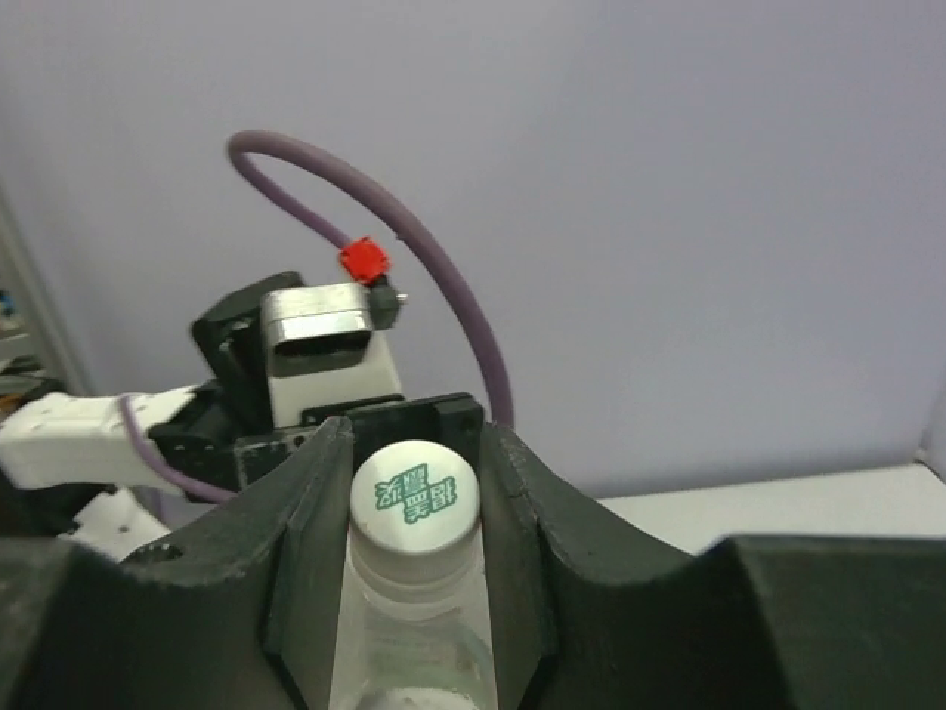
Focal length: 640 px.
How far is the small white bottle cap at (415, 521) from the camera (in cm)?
13.9
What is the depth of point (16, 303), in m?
0.670
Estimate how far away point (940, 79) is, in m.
0.589
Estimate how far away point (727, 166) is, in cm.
62.8
